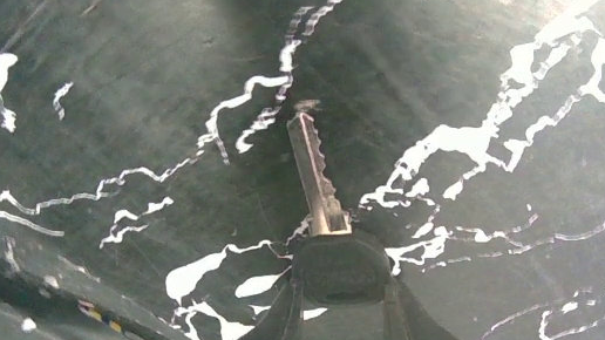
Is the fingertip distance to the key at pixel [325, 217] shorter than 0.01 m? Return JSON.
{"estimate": false}
